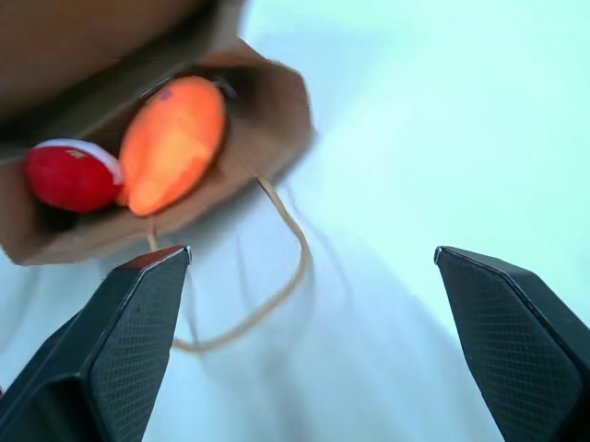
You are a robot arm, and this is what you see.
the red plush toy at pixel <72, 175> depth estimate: 0.211 m
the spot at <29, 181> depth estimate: 0.221 m
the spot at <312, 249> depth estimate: 0.189 m
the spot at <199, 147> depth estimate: 0.220 m
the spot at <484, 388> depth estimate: 0.080 m
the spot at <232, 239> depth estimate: 0.221 m
